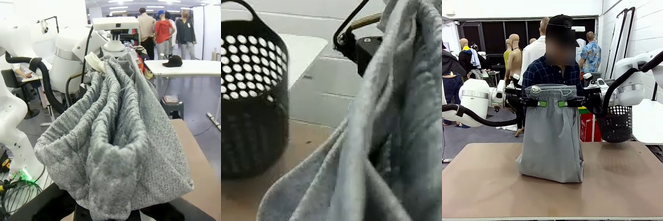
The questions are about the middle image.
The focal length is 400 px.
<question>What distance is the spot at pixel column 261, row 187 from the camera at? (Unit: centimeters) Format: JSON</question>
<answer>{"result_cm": 70.4}</answer>
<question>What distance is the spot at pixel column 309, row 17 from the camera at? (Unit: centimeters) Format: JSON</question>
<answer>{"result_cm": 171.6}</answer>
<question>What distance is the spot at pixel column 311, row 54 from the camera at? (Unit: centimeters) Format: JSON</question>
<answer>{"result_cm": 125.3}</answer>
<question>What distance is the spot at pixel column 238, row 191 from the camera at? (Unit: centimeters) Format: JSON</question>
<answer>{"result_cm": 69.3}</answer>
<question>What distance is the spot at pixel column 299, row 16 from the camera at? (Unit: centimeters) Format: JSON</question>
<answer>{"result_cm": 172.4}</answer>
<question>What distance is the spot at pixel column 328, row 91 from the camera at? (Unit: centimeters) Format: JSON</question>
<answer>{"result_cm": 194.3}</answer>
